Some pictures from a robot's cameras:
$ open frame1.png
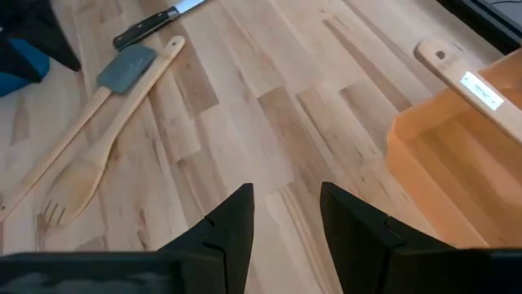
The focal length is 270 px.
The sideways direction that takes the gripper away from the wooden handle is left.
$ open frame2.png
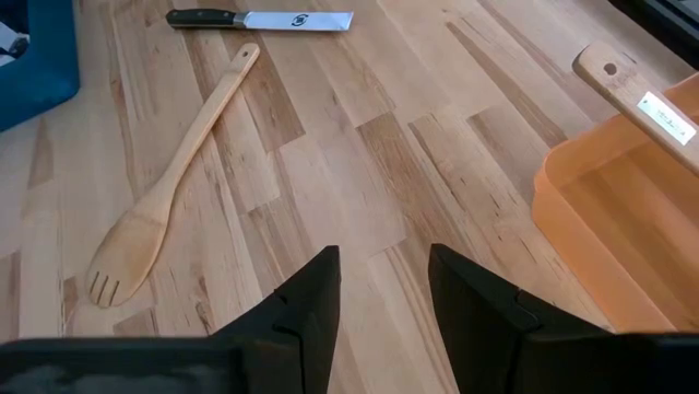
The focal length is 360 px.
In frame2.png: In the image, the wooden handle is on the right.
